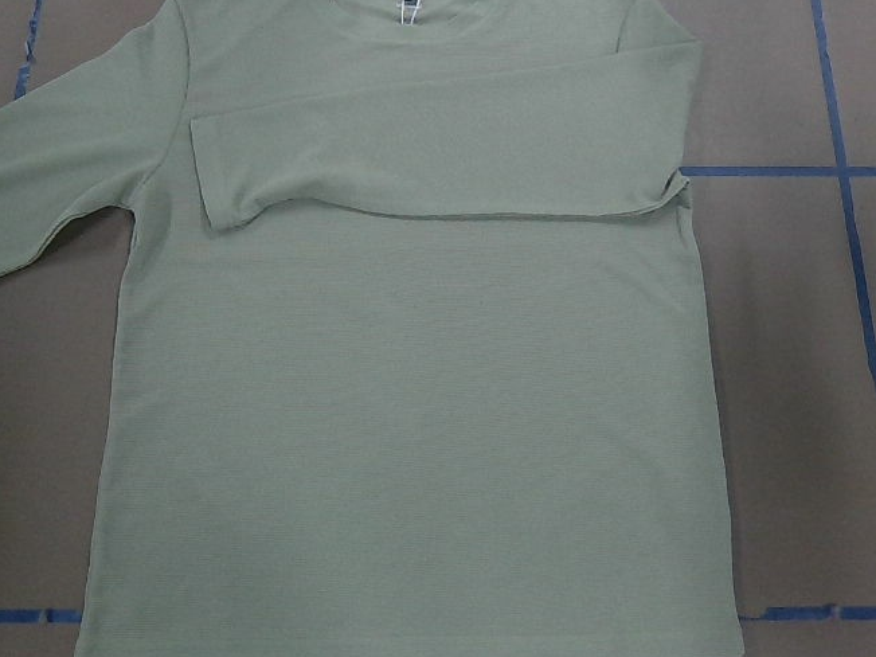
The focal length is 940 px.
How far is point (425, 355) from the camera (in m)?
0.83
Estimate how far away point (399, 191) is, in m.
0.88
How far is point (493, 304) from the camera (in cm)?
85.2
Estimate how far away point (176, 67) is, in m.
0.93
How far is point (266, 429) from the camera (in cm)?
80.3
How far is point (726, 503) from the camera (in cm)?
78.5
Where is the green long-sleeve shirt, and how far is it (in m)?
(402, 340), 0.834 m
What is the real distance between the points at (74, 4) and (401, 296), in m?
0.46
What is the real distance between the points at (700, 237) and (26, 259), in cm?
61.9
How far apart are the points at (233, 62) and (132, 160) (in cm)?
14.2
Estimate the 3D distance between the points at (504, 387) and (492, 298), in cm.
8.4
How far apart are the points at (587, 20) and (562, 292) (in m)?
0.30
